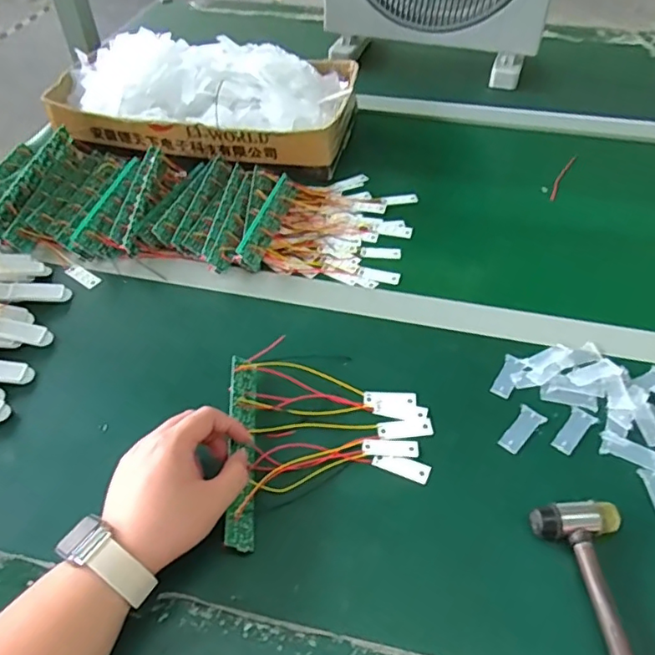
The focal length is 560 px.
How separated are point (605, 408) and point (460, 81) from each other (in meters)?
0.646

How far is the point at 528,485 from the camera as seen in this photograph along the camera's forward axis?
0.453 m

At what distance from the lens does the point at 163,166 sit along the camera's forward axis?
0.721 m

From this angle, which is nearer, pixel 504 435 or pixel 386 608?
pixel 386 608

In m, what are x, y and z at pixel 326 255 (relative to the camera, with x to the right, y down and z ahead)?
(-0.001, -0.085, 0.656)

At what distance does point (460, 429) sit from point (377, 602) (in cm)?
16.0

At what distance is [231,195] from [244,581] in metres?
0.453

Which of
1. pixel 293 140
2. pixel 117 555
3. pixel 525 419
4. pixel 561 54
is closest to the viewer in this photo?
pixel 117 555

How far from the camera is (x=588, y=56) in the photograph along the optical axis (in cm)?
102.4

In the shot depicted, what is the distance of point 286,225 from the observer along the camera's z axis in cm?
68.3

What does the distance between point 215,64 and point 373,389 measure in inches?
20.50

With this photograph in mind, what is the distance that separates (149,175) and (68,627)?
0.520 m

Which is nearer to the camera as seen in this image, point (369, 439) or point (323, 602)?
point (323, 602)

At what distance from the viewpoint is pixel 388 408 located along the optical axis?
1.652 ft

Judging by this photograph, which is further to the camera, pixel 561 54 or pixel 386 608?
pixel 561 54

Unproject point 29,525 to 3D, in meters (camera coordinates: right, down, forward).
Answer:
(-0.235, 0.157, 0.441)

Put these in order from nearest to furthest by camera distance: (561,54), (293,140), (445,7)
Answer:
(293,140)
(445,7)
(561,54)

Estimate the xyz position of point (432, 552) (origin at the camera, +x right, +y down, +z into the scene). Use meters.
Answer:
(0.079, 0.169, 0.420)

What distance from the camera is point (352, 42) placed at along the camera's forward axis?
1.009 m

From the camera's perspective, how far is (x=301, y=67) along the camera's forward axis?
80.0 cm

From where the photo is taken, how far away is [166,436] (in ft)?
1.348

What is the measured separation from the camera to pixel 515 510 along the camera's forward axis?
0.441 m

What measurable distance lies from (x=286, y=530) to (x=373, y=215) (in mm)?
415
